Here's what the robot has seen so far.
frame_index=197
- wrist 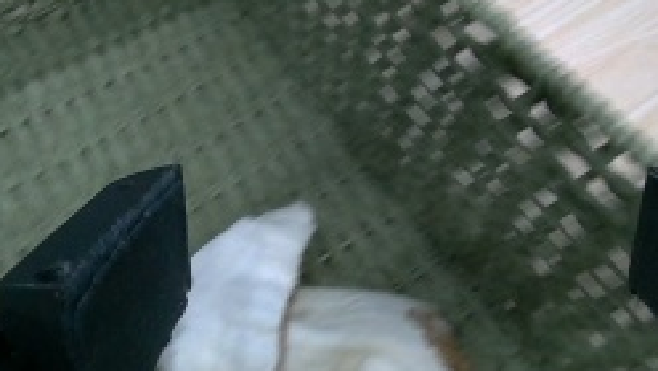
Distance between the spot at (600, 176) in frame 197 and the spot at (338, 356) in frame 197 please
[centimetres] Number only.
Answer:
9.2
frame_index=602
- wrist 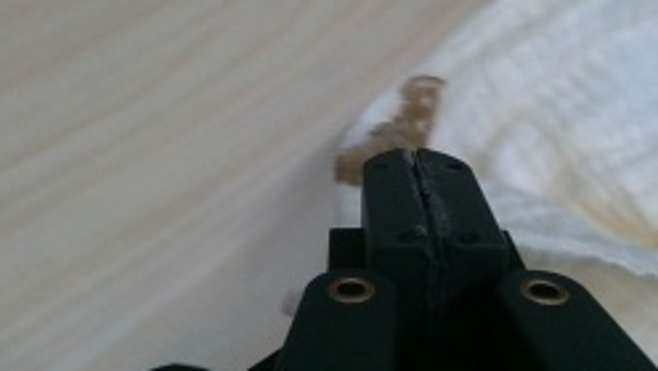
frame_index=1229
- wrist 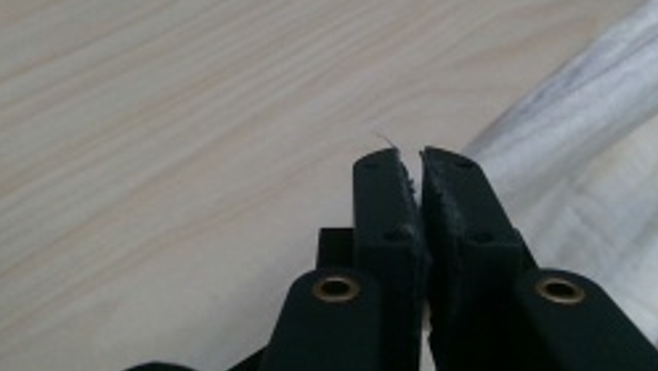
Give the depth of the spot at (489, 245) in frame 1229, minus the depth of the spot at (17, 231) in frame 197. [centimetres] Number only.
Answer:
-16.9
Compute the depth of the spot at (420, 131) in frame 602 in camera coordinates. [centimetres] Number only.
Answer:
18.7
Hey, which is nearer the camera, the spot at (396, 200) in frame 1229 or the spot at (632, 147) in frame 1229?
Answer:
spot at (396, 200) in frame 1229
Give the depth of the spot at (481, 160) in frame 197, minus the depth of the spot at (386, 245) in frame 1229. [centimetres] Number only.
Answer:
9.9
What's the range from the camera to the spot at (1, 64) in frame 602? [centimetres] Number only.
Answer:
23.0
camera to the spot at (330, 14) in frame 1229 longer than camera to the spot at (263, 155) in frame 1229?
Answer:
Yes
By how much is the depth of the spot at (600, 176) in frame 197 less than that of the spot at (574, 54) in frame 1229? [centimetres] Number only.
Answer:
8.6
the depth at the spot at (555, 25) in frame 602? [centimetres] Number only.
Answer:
18.9
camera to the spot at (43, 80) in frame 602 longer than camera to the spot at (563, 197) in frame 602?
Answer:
Yes
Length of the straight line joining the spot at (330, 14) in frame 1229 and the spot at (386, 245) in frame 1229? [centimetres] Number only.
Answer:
18.3
